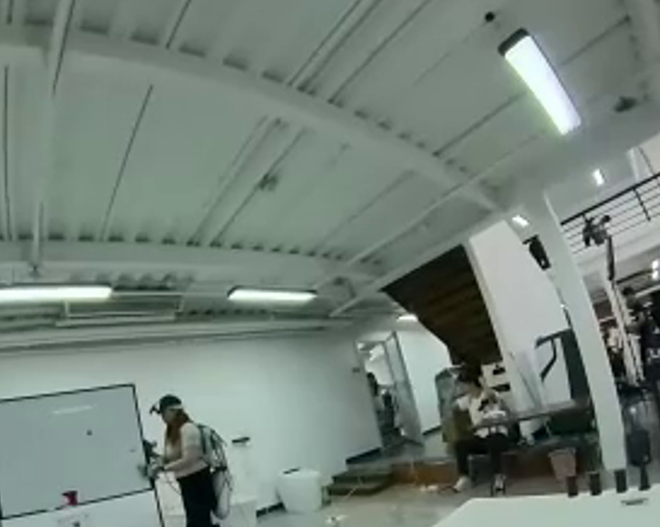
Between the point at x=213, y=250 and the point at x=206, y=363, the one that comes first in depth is the point at x=213, y=250.
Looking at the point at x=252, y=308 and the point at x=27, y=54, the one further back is the point at x=252, y=308.
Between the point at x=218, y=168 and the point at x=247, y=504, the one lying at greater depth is the point at x=247, y=504.
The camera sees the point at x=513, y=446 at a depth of 3.70 meters.
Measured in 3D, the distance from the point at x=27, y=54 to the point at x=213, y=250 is 2.43 meters.
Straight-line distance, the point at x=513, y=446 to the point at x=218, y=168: 3.93 meters.
